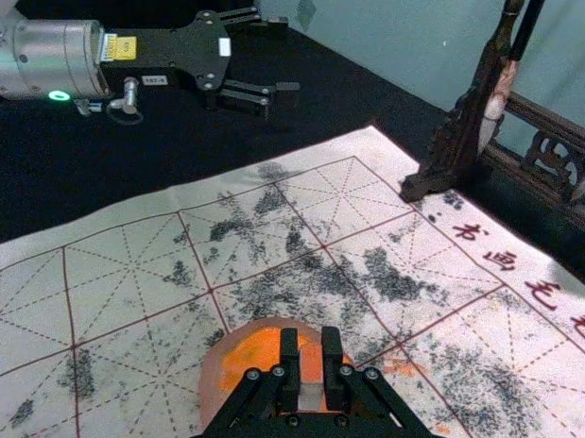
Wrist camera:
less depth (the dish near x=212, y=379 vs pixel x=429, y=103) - The dish near x=212, y=379
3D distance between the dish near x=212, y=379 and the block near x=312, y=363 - 10 cm
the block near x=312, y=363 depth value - 15 cm
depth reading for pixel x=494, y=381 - 23 cm
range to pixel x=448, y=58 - 45 cm
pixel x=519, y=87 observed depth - 38 cm
